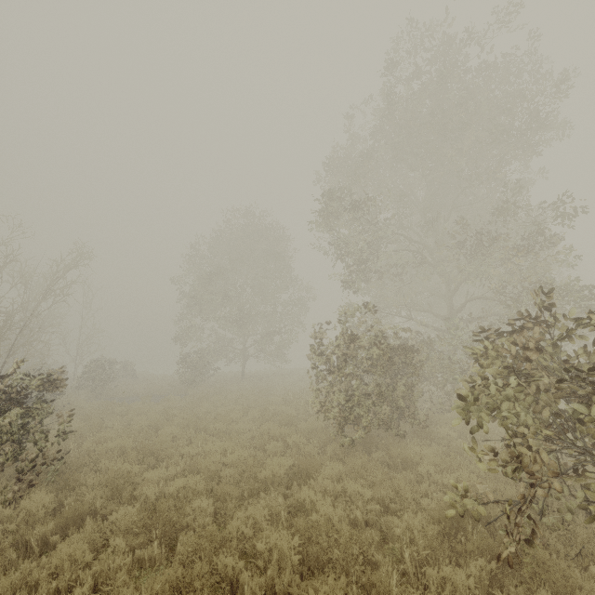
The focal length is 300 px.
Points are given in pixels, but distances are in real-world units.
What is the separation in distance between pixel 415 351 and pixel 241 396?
10345mm

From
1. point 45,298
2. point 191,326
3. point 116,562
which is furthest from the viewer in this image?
point 191,326

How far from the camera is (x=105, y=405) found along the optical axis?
1606 cm

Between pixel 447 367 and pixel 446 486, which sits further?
pixel 447 367

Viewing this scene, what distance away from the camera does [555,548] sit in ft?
13.9

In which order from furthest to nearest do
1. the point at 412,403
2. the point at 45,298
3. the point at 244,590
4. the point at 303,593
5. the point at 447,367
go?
the point at 45,298
the point at 447,367
the point at 412,403
the point at 244,590
the point at 303,593

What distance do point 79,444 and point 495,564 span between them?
443 inches

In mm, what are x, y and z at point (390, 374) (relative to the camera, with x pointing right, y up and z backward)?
(2981, -2447, -9492)

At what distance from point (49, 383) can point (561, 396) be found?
1048cm

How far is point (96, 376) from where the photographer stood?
72.3ft

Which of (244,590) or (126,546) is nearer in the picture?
(244,590)

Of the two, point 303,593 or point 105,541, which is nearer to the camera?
point 303,593

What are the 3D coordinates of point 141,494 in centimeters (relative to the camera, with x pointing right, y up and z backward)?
(-316, -399, -604)

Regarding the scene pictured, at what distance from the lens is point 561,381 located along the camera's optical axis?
149 inches

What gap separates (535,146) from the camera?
43.2 ft

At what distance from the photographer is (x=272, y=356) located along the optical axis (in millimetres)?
28938

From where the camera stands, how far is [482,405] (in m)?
4.33

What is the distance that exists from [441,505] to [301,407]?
8.69m

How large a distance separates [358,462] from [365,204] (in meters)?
9.74

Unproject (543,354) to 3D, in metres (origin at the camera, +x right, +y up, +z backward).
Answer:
(4.06, -0.94, -4.91)

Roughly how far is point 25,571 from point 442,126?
18168mm

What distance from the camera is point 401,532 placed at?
4.42 metres

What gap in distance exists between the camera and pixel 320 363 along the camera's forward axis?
31.5ft
